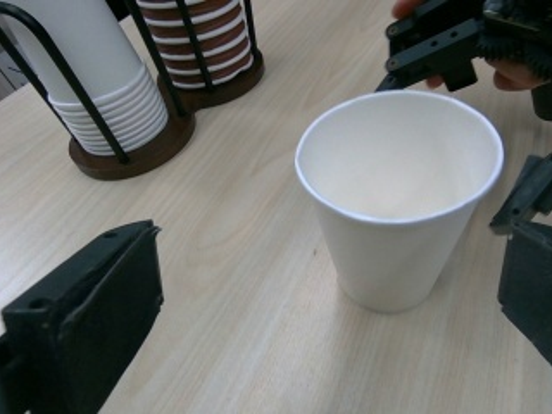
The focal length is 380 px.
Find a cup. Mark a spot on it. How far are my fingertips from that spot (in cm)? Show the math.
Where the fingertips would meet: pixel (331, 232), depth ≈ 11.4 cm
Cup: pixel (401, 152), depth ≈ 18.2 cm
Ahead = object depth − fingertip depth = 18.2 − 11.4 = 6.8 cm
Right of the fingertips ≈ 4.0 cm
Down from the fingertips ≈ -3.4 cm
Distance = √(ahead² + right² + down²) = √(6.8² + 4.0² + (-3.4)²) = 8.6 cm
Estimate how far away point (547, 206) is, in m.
0.16
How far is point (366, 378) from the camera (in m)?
0.17
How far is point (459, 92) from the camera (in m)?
0.31
